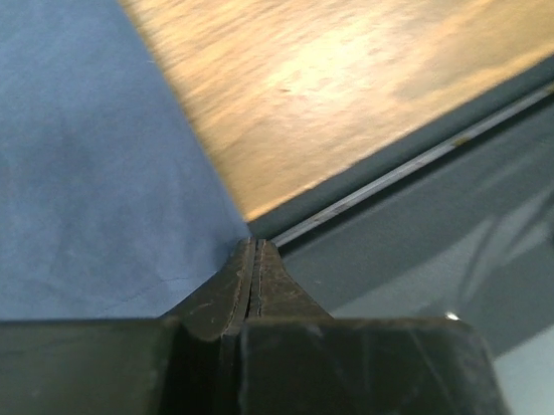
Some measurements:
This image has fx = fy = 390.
[request] Work out how far the surface at (281,233) is from the surface at (190,282). Measure in centimeters. Roughly is fine. Number only.
[reply] 4
[request] If I'm looking through this camera, how far away is the blue cloth at (49,139) in centimeters? Roughly is fine. Number only.
[reply] 13
[request] Estimate the distance between the camera and the surface at (193,243). Measure in centimeters. Roughly is fine. Number only.
[reply] 15
[request] How far is the surface at (487,169) from where the picture was taken in centimeters? Roughly is fine. Number only.
[reply] 17
[request] What depth would a depth sensor at the camera report for the surface at (325,191) in centimeters? Roughly is fine. Number only.
[reply] 16
